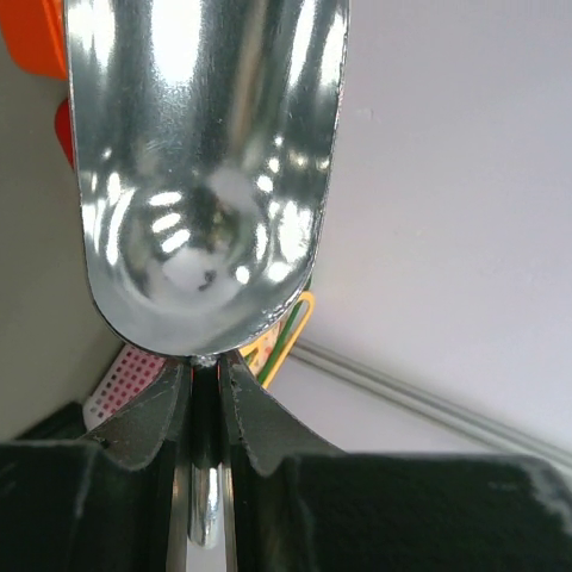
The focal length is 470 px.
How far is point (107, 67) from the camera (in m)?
0.099
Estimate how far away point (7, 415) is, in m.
0.443
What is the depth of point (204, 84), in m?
0.104
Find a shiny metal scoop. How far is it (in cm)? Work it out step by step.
Location: (205, 100)
Endpoints: (79, 178), (328, 178)
Size in the image = 328 - 79 = 249 px
True size ≈ 5.9 cm
Distance = focal length · true size / size in the image = 470 · 5.9 / 249 = 11.1 cm
